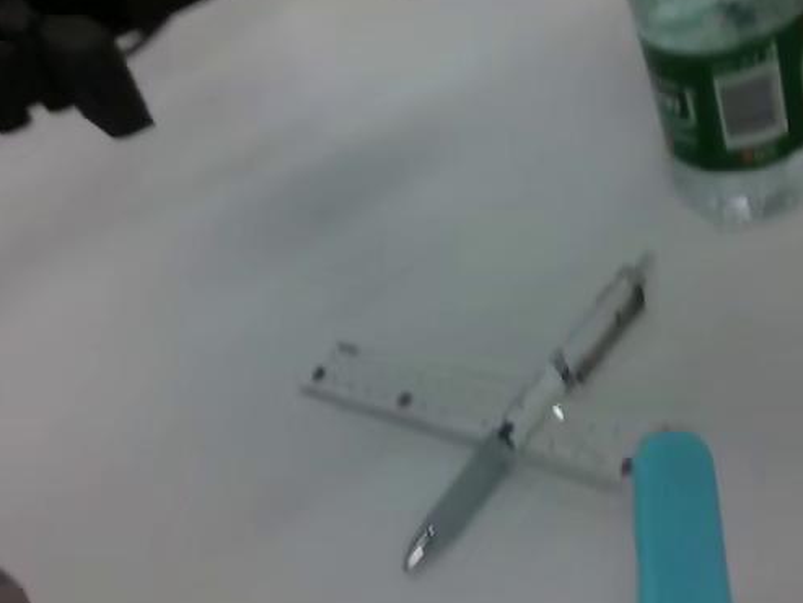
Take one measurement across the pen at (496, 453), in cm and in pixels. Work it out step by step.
Physical span ≈ 14.7 cm
Endpoints: (404, 567), (651, 266)
Span in pixels = √((651 − 404)² + (567 − 266)²) = 389 px
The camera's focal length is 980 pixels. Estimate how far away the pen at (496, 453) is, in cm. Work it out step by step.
Depth = focal length × physical span / span in pixels = 980 × 14.7 / 389 = 37.0 cm
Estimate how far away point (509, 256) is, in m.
0.411
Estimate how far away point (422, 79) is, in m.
0.517
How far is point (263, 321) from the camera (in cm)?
43.8
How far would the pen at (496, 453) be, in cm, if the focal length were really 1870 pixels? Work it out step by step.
Depth = focal length × physical span / span in pixels = 1870 × 14.7 / 389 = 70.7 cm
